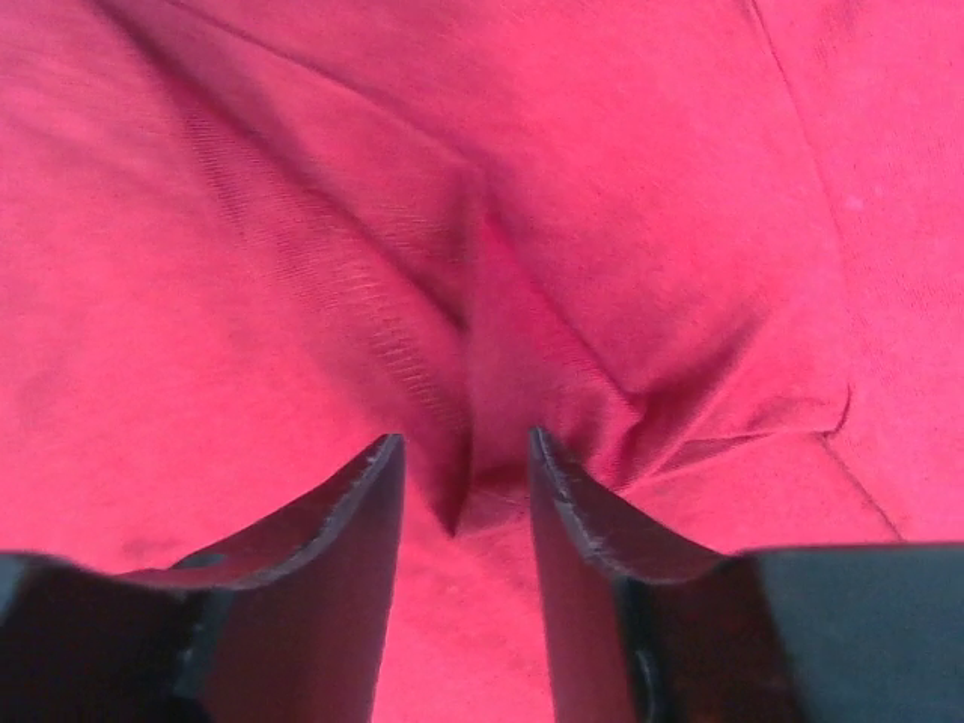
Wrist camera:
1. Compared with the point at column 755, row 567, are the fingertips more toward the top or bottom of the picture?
top
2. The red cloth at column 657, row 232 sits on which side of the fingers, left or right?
right
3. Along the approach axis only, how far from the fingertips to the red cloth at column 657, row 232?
approx. 3.5 cm
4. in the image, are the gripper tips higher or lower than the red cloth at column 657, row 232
lower
